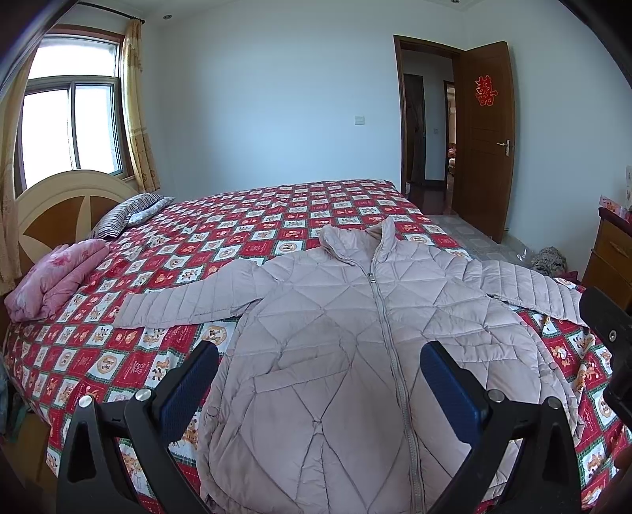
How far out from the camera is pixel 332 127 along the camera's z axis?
2.044 metres

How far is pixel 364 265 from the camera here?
1.811 ft

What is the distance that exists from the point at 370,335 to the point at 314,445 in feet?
0.617

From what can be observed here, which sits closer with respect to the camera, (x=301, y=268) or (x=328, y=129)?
(x=301, y=268)

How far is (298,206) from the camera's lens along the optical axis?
1.064 metres

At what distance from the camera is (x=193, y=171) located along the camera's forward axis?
2.111 metres

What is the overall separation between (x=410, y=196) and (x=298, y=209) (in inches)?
103.06

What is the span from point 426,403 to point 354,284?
11.24 inches

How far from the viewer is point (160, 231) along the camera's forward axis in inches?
38.74

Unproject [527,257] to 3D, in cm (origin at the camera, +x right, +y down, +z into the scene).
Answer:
(176.1, -13.6, 149.9)

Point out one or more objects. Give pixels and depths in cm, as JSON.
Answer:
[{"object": "zipper", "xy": [389, 348], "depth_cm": 33.4}]

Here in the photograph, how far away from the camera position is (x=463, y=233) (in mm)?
2139

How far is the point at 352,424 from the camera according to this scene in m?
0.237

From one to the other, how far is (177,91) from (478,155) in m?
3.164

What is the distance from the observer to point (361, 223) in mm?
820

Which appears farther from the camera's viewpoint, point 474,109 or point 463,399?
point 474,109

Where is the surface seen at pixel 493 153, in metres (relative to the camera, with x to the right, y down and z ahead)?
(1.665, -1.141, 1.669)
